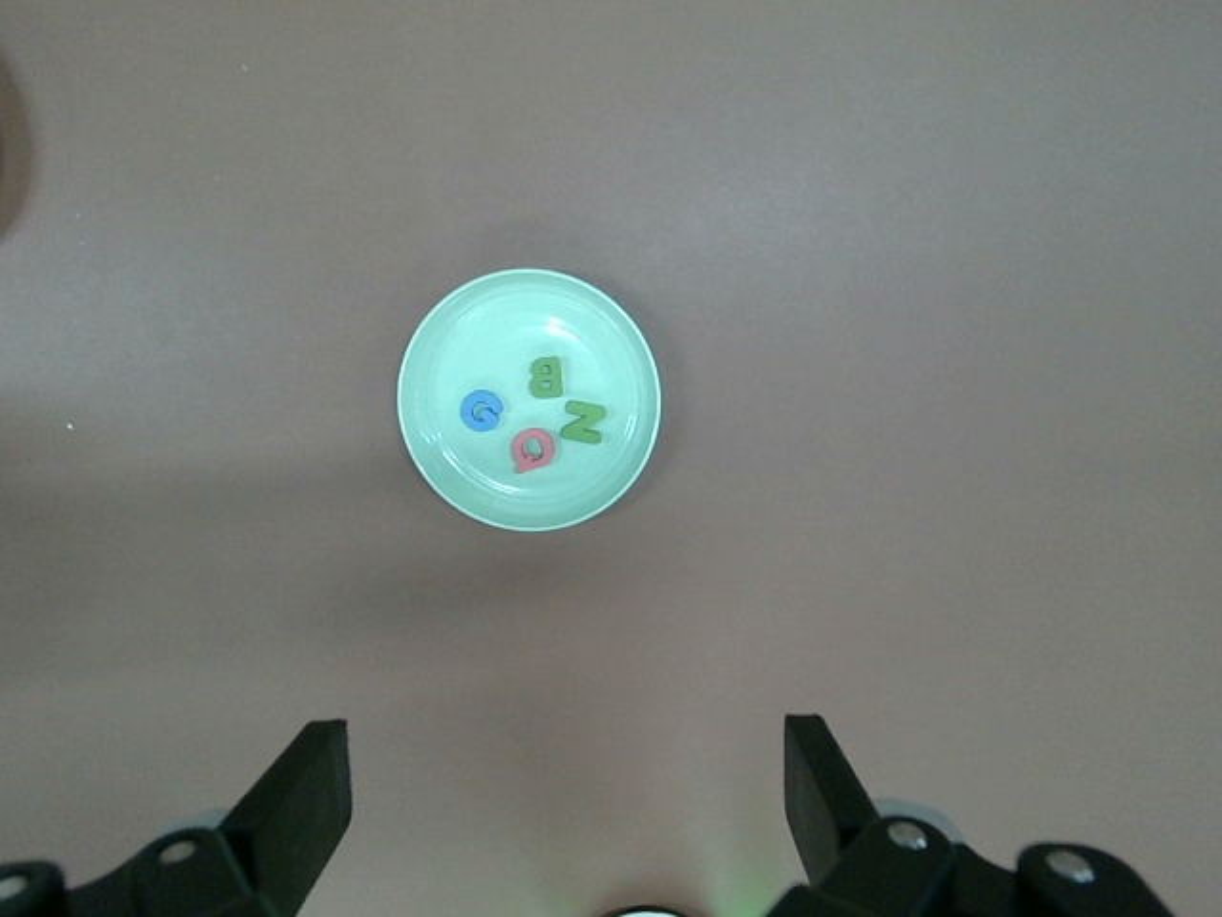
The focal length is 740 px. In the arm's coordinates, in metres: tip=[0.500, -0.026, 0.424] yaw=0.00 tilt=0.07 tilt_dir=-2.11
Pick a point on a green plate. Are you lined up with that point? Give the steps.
Green plate: at (461, 469)
Where the gripper would land: (616, 441)
Offset right in the picture ≈ -0.122 m
Offset up in the picture ≈ -0.020 m
Picture right, in the arm's axes = (cos(yaw), sin(yaw)) = (cos(0.00), sin(0.00)) = (1.000, 0.000)
Picture up, in the arm's axes = (-sin(yaw), cos(yaw)) = (0.000, 1.000)
Move = offset right × picture right + offset up × picture up = -0.122 × (1.000, 0.000) + (-0.020) × (0.000, 1.000) = (-0.122, -0.020) m
New position = tip + move = (0.500, -0.026) + (-0.122, -0.020) = (0.378, -0.046) m
Length of the move = √((-0.122)² + (-0.020)²) = 0.124 m
Lined up (within 0.02 m)? 0.124 ≥ 0.02, so no
